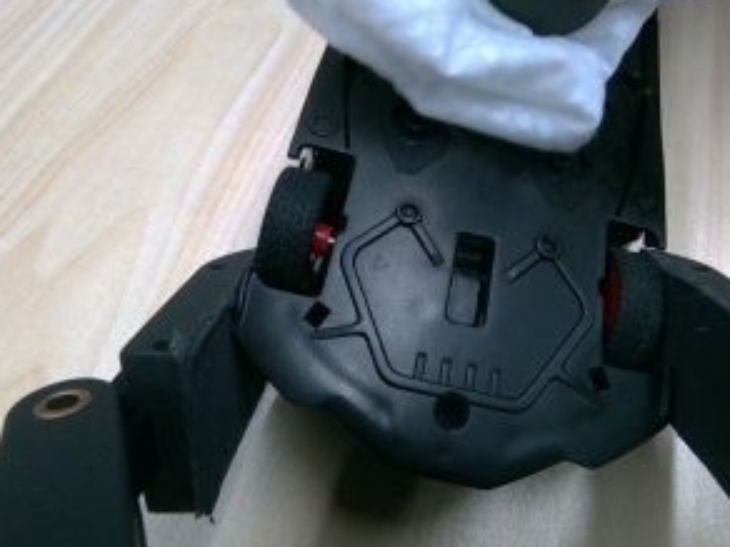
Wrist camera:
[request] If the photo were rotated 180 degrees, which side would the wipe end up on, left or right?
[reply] Left
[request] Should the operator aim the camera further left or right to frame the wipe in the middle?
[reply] Right
